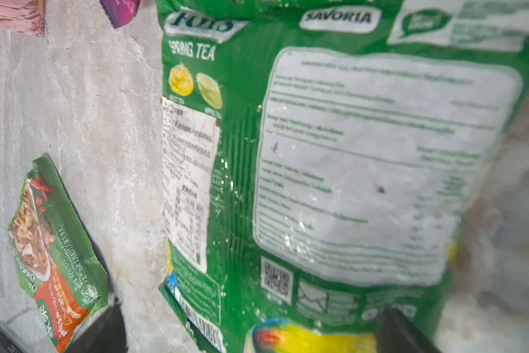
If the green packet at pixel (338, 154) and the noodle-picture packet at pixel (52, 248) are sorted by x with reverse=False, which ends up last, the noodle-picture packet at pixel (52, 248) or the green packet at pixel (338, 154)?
the green packet
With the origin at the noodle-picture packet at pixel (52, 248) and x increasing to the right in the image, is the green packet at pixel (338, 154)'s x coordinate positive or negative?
positive
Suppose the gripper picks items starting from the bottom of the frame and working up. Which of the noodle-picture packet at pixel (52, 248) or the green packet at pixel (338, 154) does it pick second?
the green packet
